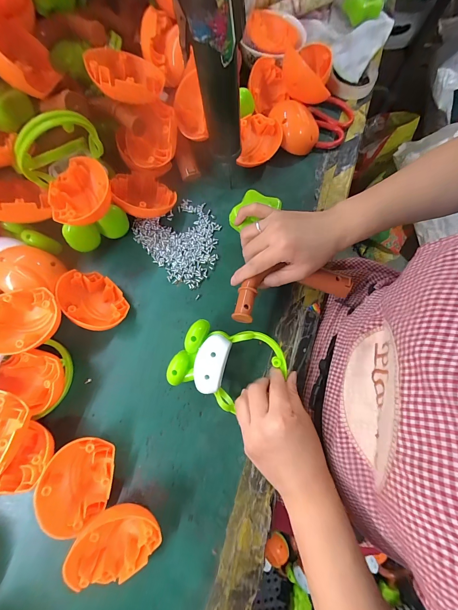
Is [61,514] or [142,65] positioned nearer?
[61,514]

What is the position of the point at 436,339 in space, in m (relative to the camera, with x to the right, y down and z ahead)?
(0.130, 0.022, 0.167)

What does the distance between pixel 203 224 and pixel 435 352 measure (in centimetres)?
32.7

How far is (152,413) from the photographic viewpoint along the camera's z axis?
0.34 meters

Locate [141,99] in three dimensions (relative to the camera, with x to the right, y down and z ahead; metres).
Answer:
(-0.108, -0.252, 0.327)

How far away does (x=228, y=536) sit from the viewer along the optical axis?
0.30 meters

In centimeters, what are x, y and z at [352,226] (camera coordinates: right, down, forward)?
(13.6, -8.6, 29.3)

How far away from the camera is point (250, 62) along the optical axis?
0.44 m

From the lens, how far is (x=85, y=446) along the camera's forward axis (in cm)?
29.0

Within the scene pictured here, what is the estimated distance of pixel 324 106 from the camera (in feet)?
1.48

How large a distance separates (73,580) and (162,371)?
0.22 meters

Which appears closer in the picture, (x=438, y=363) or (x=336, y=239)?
(x=438, y=363)

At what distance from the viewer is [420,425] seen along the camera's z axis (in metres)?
0.16

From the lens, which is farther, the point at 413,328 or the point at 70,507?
the point at 70,507

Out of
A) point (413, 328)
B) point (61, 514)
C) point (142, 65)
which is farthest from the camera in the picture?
point (142, 65)

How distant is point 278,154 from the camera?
42.9 centimetres

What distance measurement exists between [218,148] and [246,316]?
0.21 metres

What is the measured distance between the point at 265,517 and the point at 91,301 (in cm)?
34.1

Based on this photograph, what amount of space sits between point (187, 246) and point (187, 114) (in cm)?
18.4

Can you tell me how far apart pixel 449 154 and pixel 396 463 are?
31.9 cm

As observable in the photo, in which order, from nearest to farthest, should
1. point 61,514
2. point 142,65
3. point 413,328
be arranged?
point 413,328 < point 61,514 < point 142,65

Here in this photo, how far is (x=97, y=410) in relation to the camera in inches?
13.28

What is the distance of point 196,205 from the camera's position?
0.41 meters
